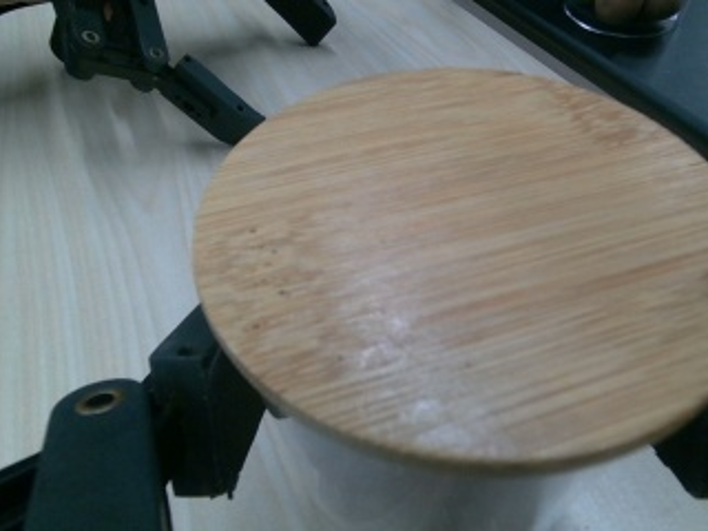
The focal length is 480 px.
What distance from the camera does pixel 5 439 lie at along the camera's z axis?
0.16m

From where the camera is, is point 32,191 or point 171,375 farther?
point 32,191

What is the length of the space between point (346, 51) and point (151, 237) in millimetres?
167

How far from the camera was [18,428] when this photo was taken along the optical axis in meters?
0.16

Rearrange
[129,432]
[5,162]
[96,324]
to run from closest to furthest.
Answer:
[129,432] → [96,324] → [5,162]

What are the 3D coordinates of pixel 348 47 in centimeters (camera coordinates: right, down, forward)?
(-0.3, -13.5, 29.8)

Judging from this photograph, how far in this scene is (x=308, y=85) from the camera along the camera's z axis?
27.4cm

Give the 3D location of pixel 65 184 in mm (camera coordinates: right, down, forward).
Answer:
(-136, -38, 240)

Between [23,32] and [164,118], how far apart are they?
168mm

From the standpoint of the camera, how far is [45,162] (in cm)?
25.2

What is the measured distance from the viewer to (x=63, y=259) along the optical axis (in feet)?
0.68

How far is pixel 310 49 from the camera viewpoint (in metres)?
0.30

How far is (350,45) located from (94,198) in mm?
173

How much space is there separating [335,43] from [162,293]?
197 mm

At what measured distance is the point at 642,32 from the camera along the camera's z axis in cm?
26.6

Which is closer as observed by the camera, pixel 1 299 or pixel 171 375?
pixel 171 375

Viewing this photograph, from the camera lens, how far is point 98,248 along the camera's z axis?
210mm
